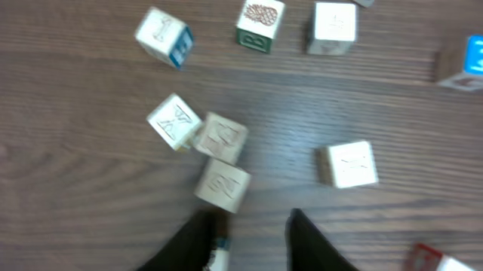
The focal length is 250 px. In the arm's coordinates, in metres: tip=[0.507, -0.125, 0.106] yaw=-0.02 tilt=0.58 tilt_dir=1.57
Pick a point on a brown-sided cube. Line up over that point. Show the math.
Brown-sided cube: pixel (222, 187)
Going straight down, the gripper lands at: (242, 197)
Error right in the image ~ -0.014 m
Error up in the image ~ 0.007 m
Image right, in the arm's axes = (cos(yaw), sin(yaw)) = (cos(-0.02), sin(-0.02)) = (1.000, -0.020)
Image up, in the arm's axes = (-sin(yaw), cos(yaw)) = (0.020, 1.000)
Move = error right * image right + error up * image up = -0.014 * (1.000, -0.020) + 0.007 * (0.020, 1.000) = (-0.014, 0.007) m
Target = tip + move = (0.507, -0.125) + (-0.014, 0.007) = (0.493, -0.118) m
Length of the move = sqrt((-0.014)**2 + 0.007**2) = 0.016 m
Lined up before the move (within 0.02 m)? 0.016 < 0.02, so yes
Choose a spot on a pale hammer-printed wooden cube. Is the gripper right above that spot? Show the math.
Pale hammer-printed wooden cube: pixel (163, 33)
Going straight down, the gripper lands at: (242, 197)
Error right in the image ~ -0.061 m
Error up in the image ~ 0.124 m
Image right, in the arm's axes = (cos(yaw), sin(yaw)) = (cos(-0.02), sin(-0.02)) = (1.000, -0.020)
Image up, in the arm's axes = (-sin(yaw), cos(yaw)) = (0.020, 1.000)
Move = error right * image right + error up * image up = -0.061 * (1.000, -0.020) + 0.124 * (0.020, 1.000) = (-0.059, 0.125) m
Target = tip + move = (0.507, -0.125) + (-0.059, 0.125) = (0.448, 0.000) m
Length of the move = sqrt((-0.059)**2 + 0.125**2) = 0.138 m
Lined up (within 0.02 m)? 0.138 >= 0.02, so no
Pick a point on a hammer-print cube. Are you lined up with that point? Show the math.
Hammer-print cube: pixel (460, 63)
Going straight down, the gripper lands at: (242, 197)
Error right in the image ~ 0.165 m
Error up in the image ~ 0.100 m
Image right, in the arm's axes = (cos(yaw), sin(yaw)) = (cos(-0.02), sin(-0.02)) = (1.000, -0.020)
Image up, in the arm's axes = (-sin(yaw), cos(yaw)) = (0.020, 1.000)
Move = error right * image right + error up * image up = 0.165 * (1.000, -0.020) + 0.100 * (0.020, 1.000) = (0.167, 0.097) m
Target = tip + move = (0.507, -0.125) + (0.167, 0.097) = (0.674, -0.028) m
Length of the move = sqrt(0.167**2 + 0.097**2) = 0.193 m
Lined up (within 0.02 m)? 0.193 >= 0.02, so no
